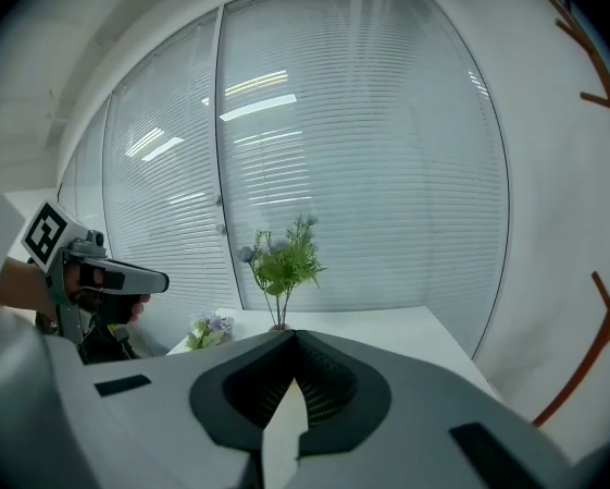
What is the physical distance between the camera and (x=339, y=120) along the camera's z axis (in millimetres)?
443

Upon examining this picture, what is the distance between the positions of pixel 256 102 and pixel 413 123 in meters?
0.527

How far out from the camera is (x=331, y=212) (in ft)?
1.636

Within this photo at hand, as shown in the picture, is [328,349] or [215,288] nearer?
[328,349]

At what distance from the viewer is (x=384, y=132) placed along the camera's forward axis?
427 millimetres

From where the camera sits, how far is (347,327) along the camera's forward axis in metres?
0.460

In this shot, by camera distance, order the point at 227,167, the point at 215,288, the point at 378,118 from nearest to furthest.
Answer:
the point at 378,118
the point at 227,167
the point at 215,288

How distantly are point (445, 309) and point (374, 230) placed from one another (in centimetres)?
42.2

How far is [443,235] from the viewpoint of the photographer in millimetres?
447

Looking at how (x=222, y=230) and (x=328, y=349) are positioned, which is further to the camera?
(x=222, y=230)

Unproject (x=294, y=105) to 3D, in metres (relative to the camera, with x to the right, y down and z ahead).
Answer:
(-0.033, -0.461, 0.454)

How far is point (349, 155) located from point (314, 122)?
154mm

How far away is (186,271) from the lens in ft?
2.058

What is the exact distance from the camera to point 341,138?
454 millimetres

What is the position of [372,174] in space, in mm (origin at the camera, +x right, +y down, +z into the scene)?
(202, -211, 458)

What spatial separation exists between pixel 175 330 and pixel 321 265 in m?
0.936

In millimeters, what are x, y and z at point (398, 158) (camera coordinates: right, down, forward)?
(284, -264, 435)

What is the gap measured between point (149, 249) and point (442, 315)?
4.426 feet

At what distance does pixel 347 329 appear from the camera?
1.483ft

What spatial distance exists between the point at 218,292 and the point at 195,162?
52.8 cm

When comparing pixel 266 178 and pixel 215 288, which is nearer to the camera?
pixel 266 178

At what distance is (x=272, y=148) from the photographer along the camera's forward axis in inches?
19.41

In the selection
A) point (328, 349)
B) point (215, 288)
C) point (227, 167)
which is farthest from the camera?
point (215, 288)
